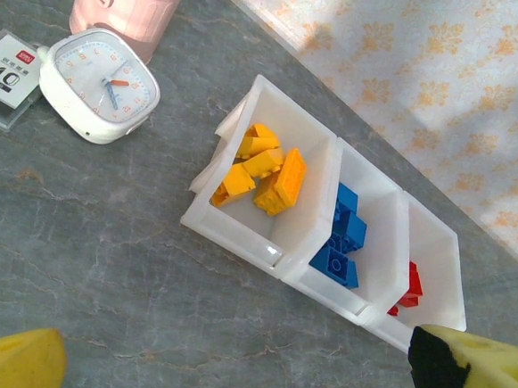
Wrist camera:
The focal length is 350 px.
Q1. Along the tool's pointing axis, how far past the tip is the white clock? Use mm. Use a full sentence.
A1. The forward distance from the fingertips along the approach axis to the white clock is 267 millimetres.

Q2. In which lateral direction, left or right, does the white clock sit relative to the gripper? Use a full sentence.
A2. Relative to my fingers, the white clock is on my left.

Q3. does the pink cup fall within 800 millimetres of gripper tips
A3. yep

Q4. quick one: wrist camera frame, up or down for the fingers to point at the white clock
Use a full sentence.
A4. Going by the hand-eye camera, the hand must shift toward the white clock up.

